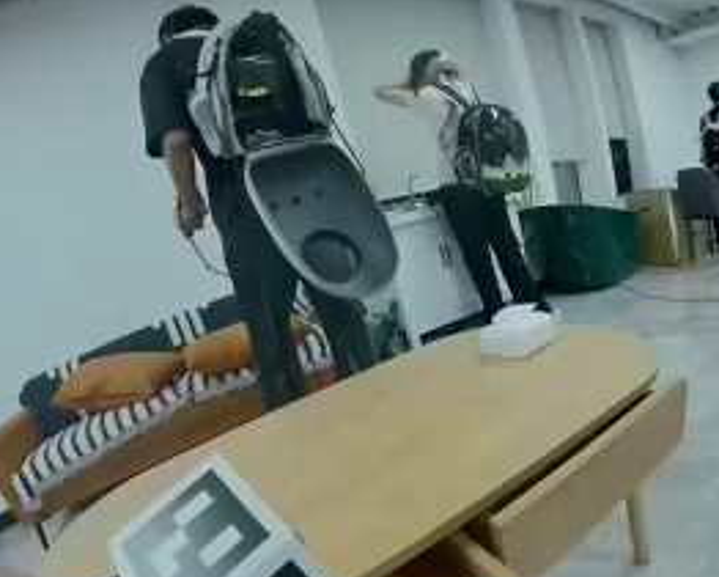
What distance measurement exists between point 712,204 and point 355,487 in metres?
3.73

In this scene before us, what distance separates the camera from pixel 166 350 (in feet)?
6.66

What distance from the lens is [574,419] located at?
41.1 cm

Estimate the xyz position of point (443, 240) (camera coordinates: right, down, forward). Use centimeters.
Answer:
(44.7, -26.8, 229.0)

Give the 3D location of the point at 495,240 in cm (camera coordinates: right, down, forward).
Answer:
(71.8, -27.8, 222.7)

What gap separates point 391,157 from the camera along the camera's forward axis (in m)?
2.87

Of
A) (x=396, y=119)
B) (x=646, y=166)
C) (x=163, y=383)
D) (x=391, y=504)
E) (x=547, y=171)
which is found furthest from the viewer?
(x=646, y=166)

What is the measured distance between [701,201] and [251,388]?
3.54m

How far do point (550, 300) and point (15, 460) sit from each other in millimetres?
3178

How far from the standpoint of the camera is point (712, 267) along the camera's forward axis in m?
2.74

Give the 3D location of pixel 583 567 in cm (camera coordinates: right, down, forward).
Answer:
(44.2, 51.8, 60.9)

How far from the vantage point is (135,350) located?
2.00 metres

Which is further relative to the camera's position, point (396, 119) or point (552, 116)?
point (552, 116)

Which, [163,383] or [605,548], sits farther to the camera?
[163,383]

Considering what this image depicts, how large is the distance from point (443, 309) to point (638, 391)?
185.6 centimetres

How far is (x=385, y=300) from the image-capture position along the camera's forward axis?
2369mm

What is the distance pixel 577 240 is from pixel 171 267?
2.53m

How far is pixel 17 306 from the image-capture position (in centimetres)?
182.6

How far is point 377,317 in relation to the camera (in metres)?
2.37

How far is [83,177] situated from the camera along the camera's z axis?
2002 millimetres

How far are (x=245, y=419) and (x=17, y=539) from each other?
52.85 inches

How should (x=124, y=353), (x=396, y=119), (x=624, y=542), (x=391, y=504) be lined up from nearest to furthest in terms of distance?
(x=391, y=504) → (x=624, y=542) → (x=124, y=353) → (x=396, y=119)
